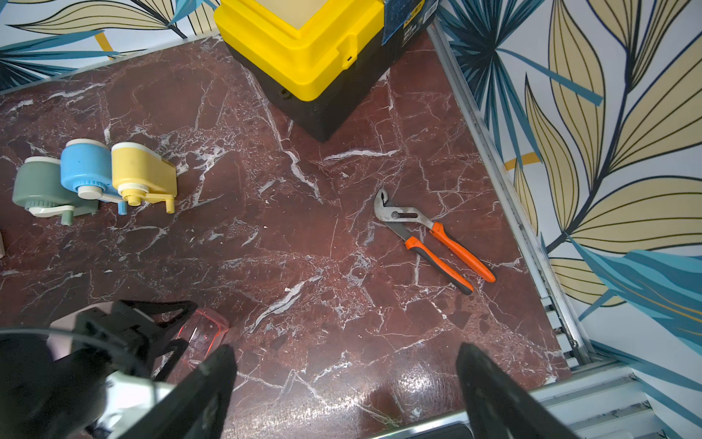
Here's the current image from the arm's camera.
Estimate depth: the yellow sharpener. No need to be exact. around 362 millimeters
How far are the pincers' tips from the pliers? No need to be exact. around 300 millimeters
The yellow sharpener, left or right of the fingertips, and how much? No need to be exact. 300 millimeters left
